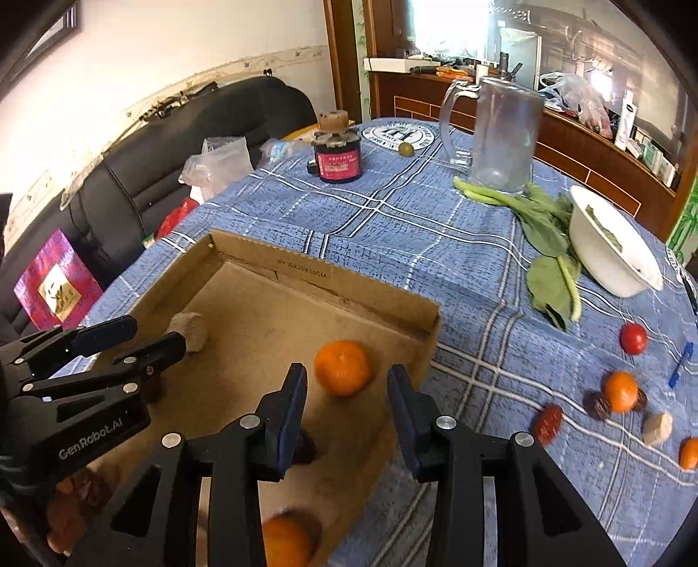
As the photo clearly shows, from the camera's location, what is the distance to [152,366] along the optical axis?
0.367 ft

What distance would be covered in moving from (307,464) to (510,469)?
0.113m

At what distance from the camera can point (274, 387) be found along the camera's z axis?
16.3 centimetres

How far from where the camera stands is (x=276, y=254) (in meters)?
0.191

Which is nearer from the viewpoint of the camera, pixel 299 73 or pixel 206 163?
pixel 206 163

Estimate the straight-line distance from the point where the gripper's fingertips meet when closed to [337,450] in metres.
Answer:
0.050

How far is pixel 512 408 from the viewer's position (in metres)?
0.139

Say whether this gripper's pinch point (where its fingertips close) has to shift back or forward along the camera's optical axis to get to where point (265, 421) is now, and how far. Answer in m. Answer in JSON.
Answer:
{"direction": "back", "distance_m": 0.051}

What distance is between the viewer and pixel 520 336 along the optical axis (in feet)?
0.554

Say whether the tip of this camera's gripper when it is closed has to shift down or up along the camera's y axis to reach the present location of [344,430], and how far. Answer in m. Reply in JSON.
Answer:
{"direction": "down", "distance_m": 0.039}

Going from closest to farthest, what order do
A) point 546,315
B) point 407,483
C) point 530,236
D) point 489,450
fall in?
point 489,450, point 407,483, point 546,315, point 530,236

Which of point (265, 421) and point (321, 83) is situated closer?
point (265, 421)

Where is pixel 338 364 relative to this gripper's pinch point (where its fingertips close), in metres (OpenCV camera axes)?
(-0.005, -0.001, 0.015)

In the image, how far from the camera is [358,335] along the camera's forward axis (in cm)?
18.2

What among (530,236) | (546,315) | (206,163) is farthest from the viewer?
(206,163)

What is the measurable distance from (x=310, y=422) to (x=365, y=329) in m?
0.072

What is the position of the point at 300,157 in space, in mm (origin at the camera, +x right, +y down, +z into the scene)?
(-67, -215, 356)

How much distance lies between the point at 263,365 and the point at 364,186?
0.236m

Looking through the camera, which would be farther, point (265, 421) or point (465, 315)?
point (465, 315)

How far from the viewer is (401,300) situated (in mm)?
157

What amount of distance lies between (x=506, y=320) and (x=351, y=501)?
0.161m

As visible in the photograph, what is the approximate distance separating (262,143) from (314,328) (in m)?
1.038

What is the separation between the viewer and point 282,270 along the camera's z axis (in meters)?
0.200

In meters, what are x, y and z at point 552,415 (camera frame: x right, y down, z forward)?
(0.130, 0.072, 0.119)

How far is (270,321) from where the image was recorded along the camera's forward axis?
19.4cm

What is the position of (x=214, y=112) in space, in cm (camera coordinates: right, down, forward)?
(-50.9, -73.9, 76.5)

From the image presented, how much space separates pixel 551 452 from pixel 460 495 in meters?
0.137
